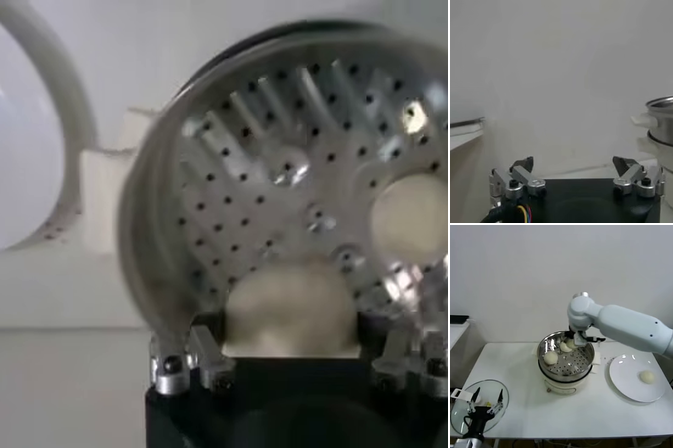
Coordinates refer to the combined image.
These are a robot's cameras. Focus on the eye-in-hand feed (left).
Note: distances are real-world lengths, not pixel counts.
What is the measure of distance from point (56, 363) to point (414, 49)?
585 mm

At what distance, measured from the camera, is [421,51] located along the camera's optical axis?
21.2 cm

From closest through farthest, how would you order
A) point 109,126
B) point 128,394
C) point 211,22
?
point 211,22 < point 109,126 < point 128,394

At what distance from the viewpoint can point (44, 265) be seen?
568 millimetres

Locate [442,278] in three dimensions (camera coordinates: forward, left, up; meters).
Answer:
(0.352, -0.206, -0.051)

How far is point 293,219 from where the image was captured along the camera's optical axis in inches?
13.60

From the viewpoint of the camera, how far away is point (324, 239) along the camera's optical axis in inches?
13.84

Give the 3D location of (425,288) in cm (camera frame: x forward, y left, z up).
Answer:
(36.1, -19.3, -6.1)

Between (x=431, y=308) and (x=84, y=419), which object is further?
(x=84, y=419)

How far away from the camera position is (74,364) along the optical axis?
1.912 feet

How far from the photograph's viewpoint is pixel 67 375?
565 millimetres

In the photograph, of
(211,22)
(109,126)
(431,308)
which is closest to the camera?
(431,308)

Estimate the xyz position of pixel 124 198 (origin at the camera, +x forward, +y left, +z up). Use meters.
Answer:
(0.264, 0.062, 0.017)

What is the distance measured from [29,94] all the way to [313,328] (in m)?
0.383

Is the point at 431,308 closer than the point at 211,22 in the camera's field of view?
Yes

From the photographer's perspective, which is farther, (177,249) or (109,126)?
(109,126)

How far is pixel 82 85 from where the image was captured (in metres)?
0.445

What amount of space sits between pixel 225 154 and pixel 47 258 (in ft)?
1.153

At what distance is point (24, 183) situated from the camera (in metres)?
0.491

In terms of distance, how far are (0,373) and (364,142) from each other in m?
0.560

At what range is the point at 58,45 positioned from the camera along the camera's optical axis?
1.400 feet

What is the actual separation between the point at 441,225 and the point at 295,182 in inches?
4.75

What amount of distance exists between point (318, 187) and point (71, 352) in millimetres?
460
